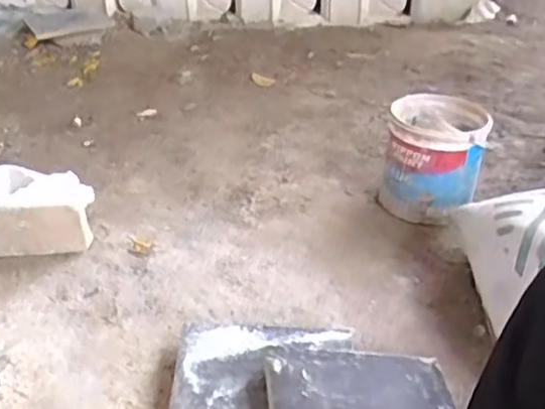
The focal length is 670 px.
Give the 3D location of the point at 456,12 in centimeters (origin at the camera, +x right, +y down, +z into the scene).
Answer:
(63.3, -66.1, 233.0)

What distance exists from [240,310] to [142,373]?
0.189 m

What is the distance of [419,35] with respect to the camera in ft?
6.477

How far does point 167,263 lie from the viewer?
1.119 meters

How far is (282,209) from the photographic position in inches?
49.94

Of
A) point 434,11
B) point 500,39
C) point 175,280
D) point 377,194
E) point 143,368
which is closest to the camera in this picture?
point 143,368

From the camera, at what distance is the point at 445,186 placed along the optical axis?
1.219m

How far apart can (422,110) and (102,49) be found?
39.72 inches

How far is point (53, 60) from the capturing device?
5.887ft

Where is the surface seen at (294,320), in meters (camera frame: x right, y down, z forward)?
(0.034, 0.182, 1.044)

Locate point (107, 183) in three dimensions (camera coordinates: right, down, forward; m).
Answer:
(-0.329, -0.041, 1.316)

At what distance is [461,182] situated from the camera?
1.222m

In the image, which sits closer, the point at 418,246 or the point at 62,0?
the point at 418,246

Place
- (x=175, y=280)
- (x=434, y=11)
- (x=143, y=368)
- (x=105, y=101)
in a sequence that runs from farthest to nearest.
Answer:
1. (x=434, y=11)
2. (x=105, y=101)
3. (x=175, y=280)
4. (x=143, y=368)

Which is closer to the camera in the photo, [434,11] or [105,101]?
[105,101]

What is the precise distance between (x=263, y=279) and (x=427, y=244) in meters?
0.316

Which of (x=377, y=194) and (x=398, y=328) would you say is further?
(x=377, y=194)

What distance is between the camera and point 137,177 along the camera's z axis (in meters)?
1.360

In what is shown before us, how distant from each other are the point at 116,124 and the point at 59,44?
0.456 meters

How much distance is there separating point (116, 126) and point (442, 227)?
2.508 feet

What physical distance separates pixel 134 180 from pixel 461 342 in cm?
70.9

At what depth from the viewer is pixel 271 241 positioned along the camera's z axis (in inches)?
46.93

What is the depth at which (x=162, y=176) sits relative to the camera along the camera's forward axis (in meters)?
1.363
